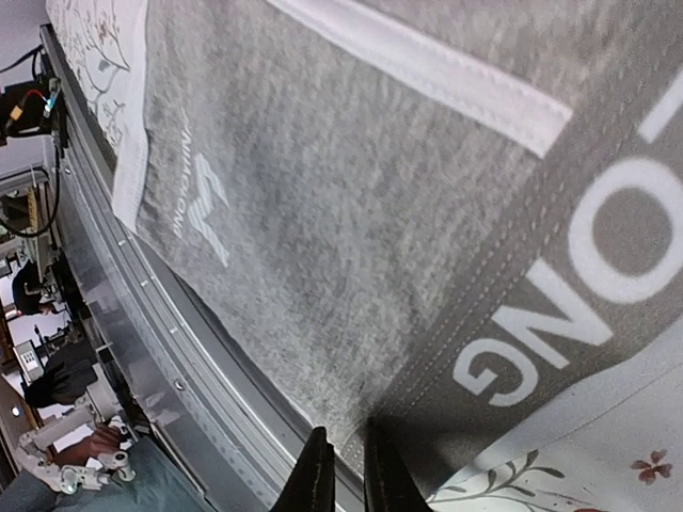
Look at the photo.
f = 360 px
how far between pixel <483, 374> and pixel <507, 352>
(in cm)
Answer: 0.9
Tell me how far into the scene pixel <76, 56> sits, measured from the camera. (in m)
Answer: 0.219
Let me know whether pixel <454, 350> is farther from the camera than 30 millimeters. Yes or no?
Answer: Yes
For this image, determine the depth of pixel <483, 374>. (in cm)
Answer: 7.2
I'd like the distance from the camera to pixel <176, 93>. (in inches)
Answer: 4.6
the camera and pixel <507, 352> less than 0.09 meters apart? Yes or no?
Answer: Yes
